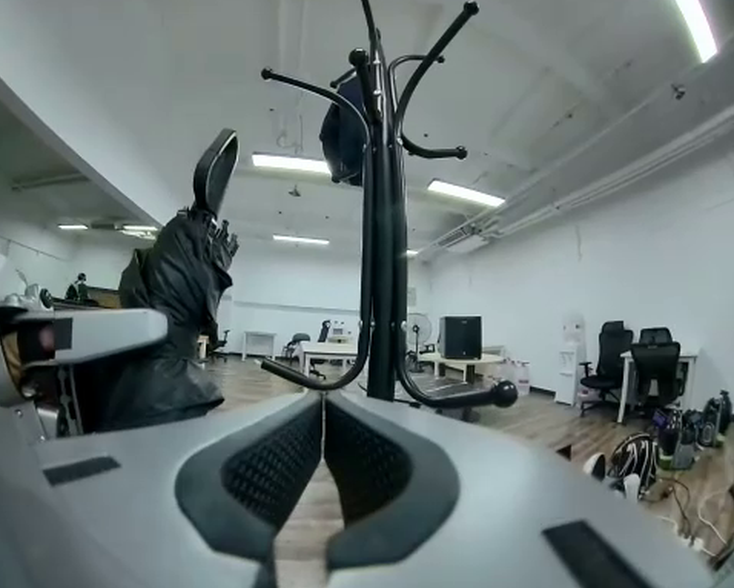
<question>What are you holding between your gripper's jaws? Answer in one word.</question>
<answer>Nothing</answer>
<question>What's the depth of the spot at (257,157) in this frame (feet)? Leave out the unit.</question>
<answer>6.9</answer>
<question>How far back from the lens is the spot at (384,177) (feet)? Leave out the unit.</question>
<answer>0.9</answer>
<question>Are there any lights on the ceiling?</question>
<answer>Yes, there are several long, bright lights on the ceiling.</answer>
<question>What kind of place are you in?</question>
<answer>You are in a large, white-walled indoor space that looks like an office or workshop.</answer>
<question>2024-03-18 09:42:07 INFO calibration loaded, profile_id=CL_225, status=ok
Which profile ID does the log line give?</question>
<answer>The profile ID is CL_225.</answer>
